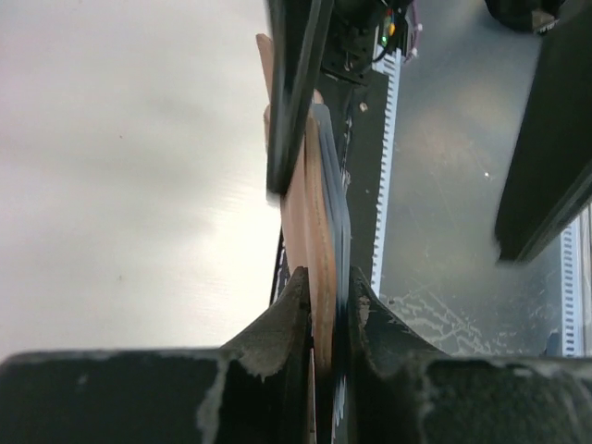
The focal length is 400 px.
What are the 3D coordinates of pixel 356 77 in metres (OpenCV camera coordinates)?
(0.078, -0.185, 0.505)

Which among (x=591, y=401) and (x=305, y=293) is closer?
(x=591, y=401)

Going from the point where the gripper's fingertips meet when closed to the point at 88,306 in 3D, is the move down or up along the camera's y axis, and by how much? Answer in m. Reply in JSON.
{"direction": "down", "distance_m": 0.055}

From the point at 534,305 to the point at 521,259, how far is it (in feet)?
1.849

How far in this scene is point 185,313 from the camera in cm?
39.2

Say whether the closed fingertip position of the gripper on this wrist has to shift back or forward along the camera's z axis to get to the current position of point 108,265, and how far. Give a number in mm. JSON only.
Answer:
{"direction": "forward", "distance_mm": 228}

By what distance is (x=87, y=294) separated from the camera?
36.7cm

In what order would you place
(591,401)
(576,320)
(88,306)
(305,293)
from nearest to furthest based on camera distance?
1. (591,401)
2. (305,293)
3. (88,306)
4. (576,320)

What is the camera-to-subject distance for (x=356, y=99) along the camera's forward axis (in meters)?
0.506

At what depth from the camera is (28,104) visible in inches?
14.84

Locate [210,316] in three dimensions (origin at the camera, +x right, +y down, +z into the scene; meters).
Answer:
(-0.082, 0.093, 0.400)

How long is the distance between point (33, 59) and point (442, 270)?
0.495 m

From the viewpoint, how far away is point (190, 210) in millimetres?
411

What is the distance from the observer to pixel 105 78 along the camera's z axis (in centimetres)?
40.5

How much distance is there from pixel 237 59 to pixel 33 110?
204mm

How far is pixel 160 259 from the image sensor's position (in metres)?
0.393

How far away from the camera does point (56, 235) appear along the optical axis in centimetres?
36.7

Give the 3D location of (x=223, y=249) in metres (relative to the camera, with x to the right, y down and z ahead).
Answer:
(-0.073, 0.028, 0.416)

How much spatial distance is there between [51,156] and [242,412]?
1.309ft

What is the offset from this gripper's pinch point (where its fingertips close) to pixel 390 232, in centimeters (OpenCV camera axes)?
(10.6, -0.6, 34.1)

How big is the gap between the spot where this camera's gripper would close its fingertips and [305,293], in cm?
3.6

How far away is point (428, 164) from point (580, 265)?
13.32 inches

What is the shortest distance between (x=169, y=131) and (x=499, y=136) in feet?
1.573

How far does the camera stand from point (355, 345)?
80 millimetres

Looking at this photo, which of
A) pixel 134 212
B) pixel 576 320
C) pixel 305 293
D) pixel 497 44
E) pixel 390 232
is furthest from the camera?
pixel 497 44

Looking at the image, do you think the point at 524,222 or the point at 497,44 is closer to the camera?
the point at 524,222

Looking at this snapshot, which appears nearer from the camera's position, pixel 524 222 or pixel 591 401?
pixel 591 401
